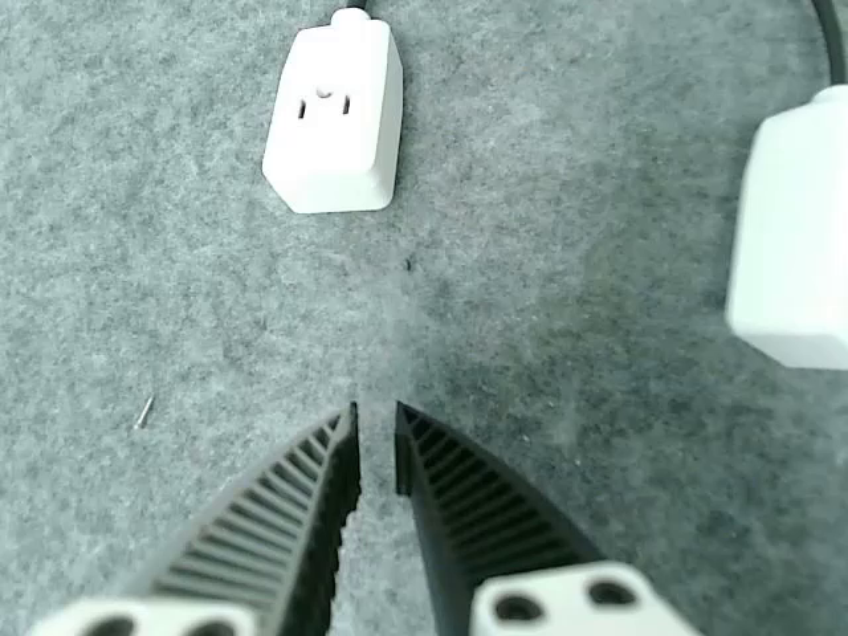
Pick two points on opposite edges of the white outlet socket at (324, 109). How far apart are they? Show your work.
True size ≈ 3.3 cm
Edges: (274, 104), (402, 119)
Apparent size = √((402 − 274)² + (119 − 104)²) = 129 px
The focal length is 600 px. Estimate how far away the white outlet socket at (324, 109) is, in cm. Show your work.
Distance = focal length × true size / apparent size = 600 × 3.3 / 129 = 15.3 cm
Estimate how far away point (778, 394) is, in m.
0.132
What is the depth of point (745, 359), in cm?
13.5
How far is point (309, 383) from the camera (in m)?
0.159
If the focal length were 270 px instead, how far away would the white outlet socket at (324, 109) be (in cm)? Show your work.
Distance = focal length × true size / apparent size = 270 × 3.3 / 129 = 6.9 cm
